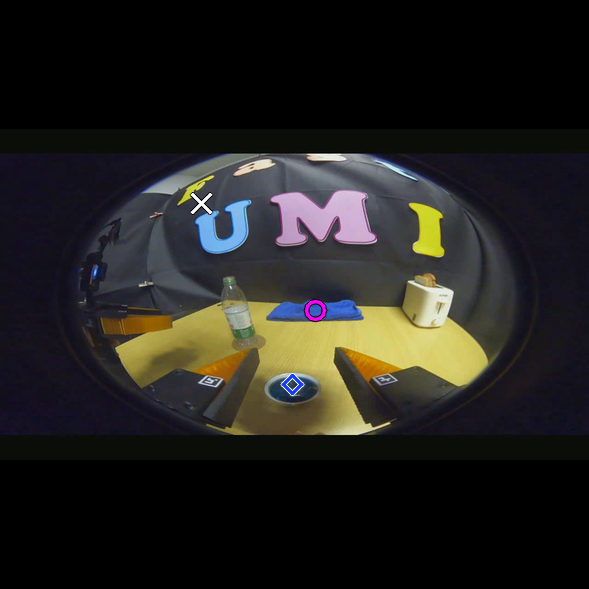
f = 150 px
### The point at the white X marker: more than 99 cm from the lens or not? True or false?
False.

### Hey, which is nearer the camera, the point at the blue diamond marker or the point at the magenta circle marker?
The point at the blue diamond marker.

